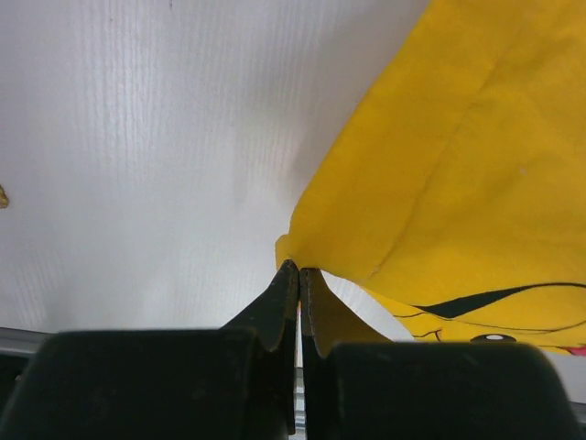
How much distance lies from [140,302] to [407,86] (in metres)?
0.25

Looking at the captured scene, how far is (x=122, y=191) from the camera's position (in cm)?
23.3

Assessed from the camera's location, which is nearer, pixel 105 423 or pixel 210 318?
pixel 105 423

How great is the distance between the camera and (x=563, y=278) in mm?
253

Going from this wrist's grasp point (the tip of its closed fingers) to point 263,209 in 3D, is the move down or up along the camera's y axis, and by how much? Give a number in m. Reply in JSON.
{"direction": "up", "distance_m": 0.027}

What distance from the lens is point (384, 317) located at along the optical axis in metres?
0.30

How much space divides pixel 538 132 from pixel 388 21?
0.359ft

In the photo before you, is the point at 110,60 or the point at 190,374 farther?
the point at 110,60

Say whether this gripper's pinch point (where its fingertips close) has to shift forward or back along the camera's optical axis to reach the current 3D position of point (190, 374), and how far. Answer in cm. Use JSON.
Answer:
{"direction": "back", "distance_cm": 11.7}

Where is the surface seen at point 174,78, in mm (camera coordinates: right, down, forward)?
(-68, -78, 195)

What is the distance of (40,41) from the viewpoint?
0.18 metres

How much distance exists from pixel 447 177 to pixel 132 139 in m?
0.19

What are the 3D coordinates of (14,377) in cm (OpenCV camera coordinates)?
(-25.2, 13.9, 31.5)

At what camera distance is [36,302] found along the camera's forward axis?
290mm

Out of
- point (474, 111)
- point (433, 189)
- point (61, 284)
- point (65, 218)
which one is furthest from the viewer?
point (61, 284)

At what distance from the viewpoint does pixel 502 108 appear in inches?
7.90

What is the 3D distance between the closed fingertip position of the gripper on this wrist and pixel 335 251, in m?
0.08

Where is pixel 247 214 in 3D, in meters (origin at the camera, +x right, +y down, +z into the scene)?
(-0.034, -0.004, 0.242)

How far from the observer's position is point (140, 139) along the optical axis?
0.702 feet

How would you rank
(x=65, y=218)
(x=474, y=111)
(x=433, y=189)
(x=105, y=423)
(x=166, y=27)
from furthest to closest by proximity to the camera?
1. (x=65, y=218)
2. (x=433, y=189)
3. (x=474, y=111)
4. (x=166, y=27)
5. (x=105, y=423)

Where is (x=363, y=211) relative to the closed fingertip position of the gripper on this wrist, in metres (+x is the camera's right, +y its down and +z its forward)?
(0.040, -0.025, 0.076)

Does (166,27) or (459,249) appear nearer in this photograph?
(166,27)

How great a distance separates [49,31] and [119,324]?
22.4cm

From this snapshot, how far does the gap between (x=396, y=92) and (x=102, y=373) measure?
198 mm

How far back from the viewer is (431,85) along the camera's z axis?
0.20 m

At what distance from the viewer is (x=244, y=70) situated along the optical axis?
192mm
